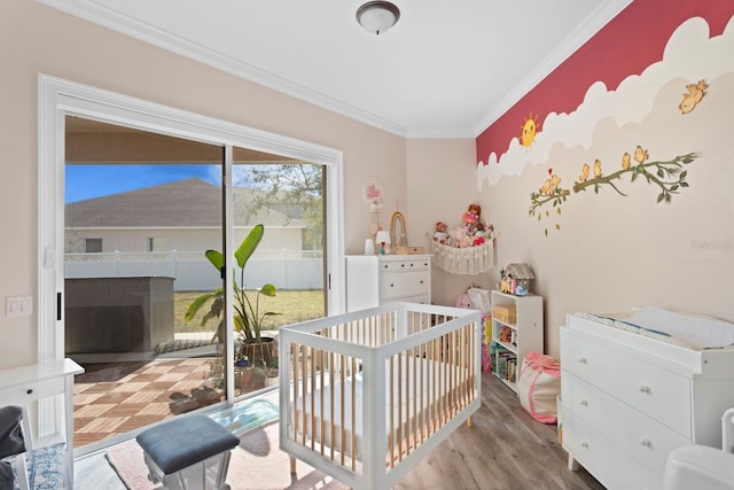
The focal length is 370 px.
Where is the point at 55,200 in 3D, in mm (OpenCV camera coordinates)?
(-1638, -235, 1955)

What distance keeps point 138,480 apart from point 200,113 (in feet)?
7.16

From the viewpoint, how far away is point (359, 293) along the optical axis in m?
3.40

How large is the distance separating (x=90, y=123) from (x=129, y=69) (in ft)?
1.28

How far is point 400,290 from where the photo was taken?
340 cm

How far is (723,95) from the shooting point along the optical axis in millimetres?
1504

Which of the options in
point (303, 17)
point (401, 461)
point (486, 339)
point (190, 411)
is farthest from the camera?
point (486, 339)

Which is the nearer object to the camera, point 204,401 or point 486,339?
point 204,401

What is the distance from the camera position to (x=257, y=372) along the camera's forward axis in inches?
119

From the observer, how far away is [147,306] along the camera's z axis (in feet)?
7.99

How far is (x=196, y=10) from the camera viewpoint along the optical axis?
207cm

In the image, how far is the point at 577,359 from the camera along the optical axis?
185 cm

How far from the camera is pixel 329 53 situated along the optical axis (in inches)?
99.6

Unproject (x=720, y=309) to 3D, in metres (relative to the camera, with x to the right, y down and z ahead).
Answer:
(1.47, 0.27, 1.54)

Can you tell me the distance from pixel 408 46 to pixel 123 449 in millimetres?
3029

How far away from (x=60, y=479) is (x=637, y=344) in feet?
7.78

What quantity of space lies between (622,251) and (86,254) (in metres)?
3.09

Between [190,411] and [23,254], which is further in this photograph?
[190,411]

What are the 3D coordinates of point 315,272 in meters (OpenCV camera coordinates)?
(-0.47, 0.25, 3.42)

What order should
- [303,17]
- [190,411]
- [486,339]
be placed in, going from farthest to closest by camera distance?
[486,339]
[190,411]
[303,17]

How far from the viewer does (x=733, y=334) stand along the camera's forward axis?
1414 millimetres

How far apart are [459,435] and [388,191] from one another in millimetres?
2409

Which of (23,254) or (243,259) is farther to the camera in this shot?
(243,259)
